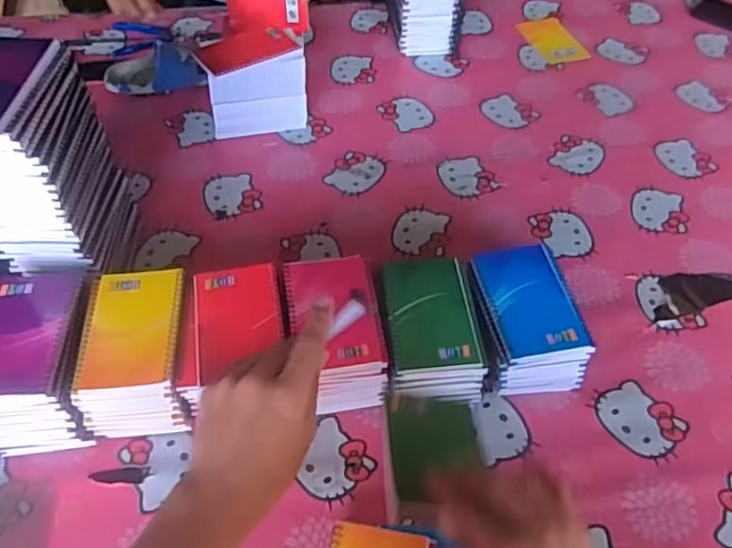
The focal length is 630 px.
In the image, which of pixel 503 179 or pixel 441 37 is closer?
pixel 503 179

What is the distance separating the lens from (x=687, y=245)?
2.645 feet

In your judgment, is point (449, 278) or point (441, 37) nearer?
point (449, 278)

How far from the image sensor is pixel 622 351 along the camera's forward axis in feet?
2.320

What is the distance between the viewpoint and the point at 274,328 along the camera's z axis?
61.3 cm

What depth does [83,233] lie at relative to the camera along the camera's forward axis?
0.657 metres

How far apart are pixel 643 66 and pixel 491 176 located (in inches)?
16.16

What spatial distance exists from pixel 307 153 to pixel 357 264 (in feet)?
1.022

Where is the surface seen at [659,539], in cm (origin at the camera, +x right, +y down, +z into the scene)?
(26.9, 24.2, 58.4)

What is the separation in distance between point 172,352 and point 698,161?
773 millimetres

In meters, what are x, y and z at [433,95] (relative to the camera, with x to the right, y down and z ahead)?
(0.109, -0.288, 1.003)

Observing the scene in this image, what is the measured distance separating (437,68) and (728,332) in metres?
0.610

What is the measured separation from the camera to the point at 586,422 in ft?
2.140

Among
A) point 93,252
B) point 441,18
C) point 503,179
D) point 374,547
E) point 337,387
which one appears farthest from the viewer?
point 441,18

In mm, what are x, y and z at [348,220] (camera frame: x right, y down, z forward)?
(-23, -72, 831)

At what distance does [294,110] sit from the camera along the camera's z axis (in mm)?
918

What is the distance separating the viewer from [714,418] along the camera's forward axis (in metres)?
0.658

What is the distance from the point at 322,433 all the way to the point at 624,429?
30.8 centimetres

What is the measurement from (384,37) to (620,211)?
1.744 feet

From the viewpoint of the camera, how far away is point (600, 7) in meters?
1.179

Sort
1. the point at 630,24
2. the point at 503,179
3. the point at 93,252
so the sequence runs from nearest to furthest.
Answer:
1. the point at 93,252
2. the point at 503,179
3. the point at 630,24

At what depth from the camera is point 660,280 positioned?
766 millimetres

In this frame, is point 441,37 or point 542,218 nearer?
point 542,218
